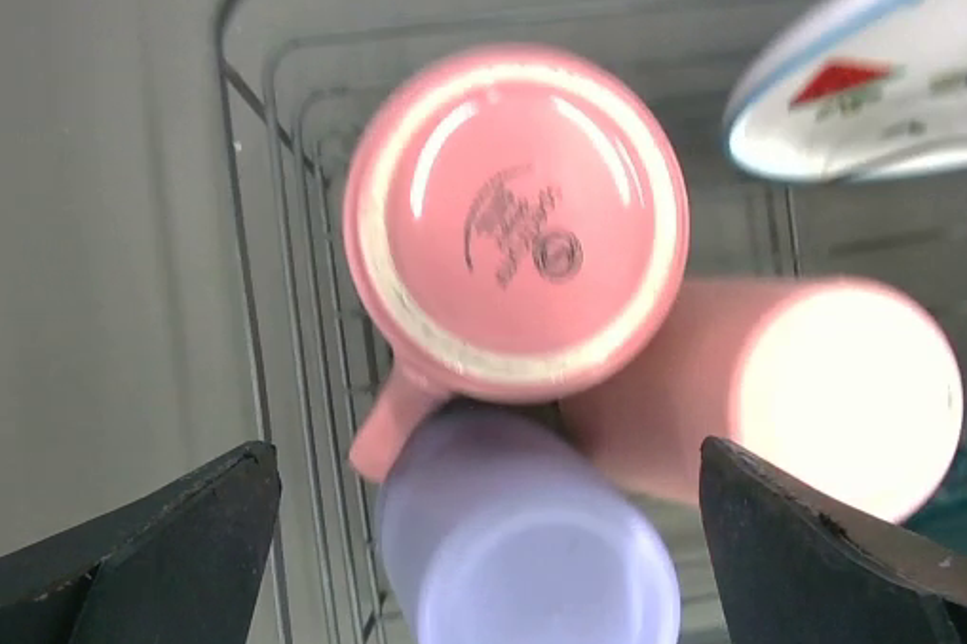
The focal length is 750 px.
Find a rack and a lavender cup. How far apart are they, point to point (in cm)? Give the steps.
Rack: at (274, 285), depth ≈ 30.8 cm
Lavender cup: at (529, 608), depth ≈ 14.9 cm
Offset across the image ≈ 12.5 cm
Depth offset = 30.8 - 14.9 = 15.9 cm
Total distance = √(offset across the image² + depth offset²) = √(12.5² + 15.9²) = 20.2 cm
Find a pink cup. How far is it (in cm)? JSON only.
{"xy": [515, 219], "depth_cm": 17.9}
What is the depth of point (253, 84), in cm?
30.8
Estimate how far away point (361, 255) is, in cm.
17.4
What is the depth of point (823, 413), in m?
0.173
